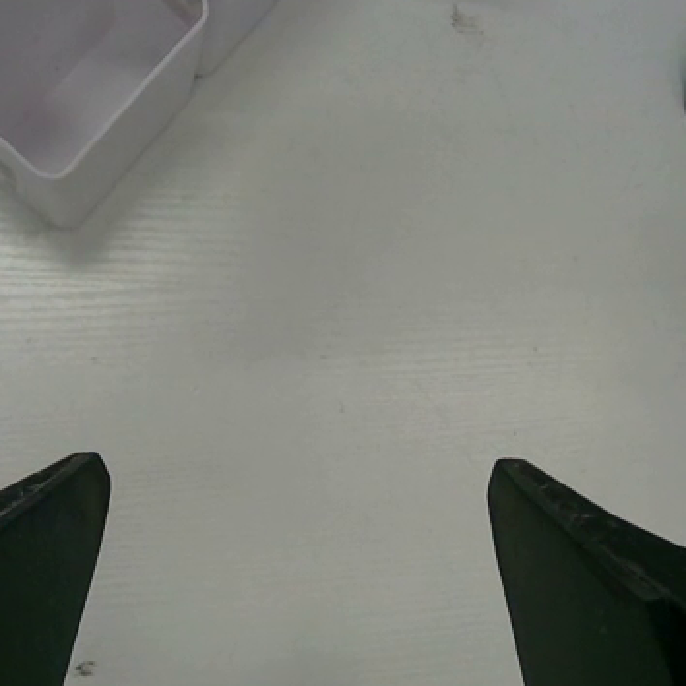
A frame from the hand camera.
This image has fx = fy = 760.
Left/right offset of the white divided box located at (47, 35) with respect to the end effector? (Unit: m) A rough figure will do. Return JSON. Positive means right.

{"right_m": -0.10}

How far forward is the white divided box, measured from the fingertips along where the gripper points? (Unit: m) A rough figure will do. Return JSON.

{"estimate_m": 0.20}

